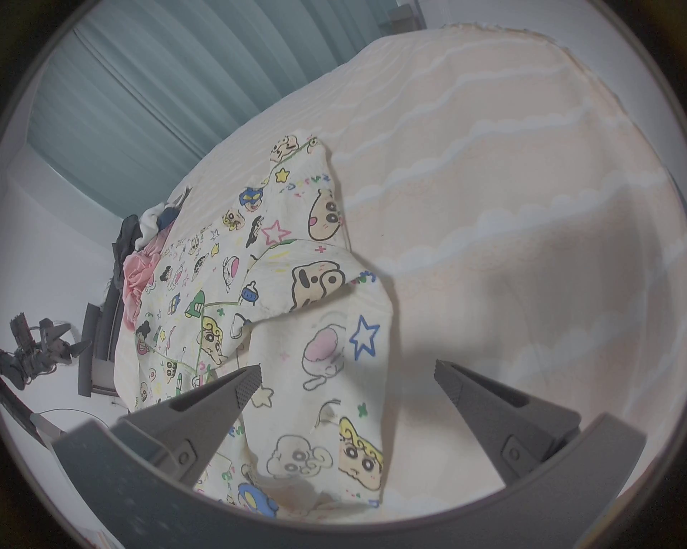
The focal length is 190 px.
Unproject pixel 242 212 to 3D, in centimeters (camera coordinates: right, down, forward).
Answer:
(-14.4, -8.9, 23.7)

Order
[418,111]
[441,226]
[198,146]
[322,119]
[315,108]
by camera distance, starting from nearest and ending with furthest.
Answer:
[441,226]
[418,111]
[322,119]
[315,108]
[198,146]

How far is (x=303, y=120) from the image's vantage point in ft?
1.139

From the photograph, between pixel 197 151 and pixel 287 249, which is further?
pixel 197 151

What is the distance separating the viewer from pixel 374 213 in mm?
150

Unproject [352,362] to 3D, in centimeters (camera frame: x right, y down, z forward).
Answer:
(0.6, 5.3, 10.6)

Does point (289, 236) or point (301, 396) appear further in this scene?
point (289, 236)

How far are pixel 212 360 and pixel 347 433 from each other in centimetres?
15.2

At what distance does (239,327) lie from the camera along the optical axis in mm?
133

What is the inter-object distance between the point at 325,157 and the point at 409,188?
0.121 m

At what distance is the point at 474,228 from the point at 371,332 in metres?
0.089

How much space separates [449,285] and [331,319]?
0.254ft

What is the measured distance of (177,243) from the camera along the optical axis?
1.214ft

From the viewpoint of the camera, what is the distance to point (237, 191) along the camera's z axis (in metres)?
0.323

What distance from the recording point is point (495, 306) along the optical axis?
0.260 ft

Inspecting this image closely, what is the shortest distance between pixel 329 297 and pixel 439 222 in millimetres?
90

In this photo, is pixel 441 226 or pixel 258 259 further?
pixel 258 259

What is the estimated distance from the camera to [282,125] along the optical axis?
1.362ft

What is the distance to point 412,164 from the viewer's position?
141 mm

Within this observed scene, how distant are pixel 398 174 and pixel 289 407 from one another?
8.09 inches

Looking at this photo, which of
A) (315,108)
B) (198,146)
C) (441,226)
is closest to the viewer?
(441,226)

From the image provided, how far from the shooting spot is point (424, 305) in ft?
0.321

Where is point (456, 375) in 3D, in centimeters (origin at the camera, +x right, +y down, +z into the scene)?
(4.9, 4.4, 6.7)
